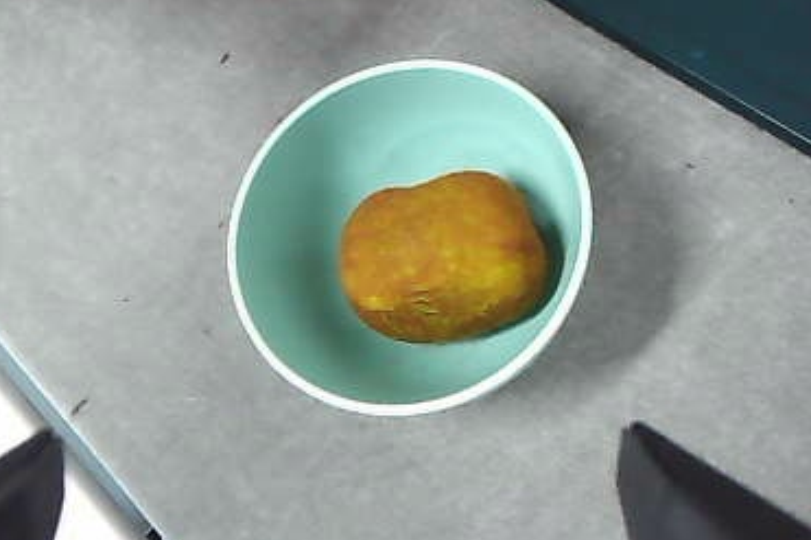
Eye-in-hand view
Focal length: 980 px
How big is the gap between the gripper tips and the bowl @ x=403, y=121? Straight-line range from the fingertips to the bowl: 9.7 inches.
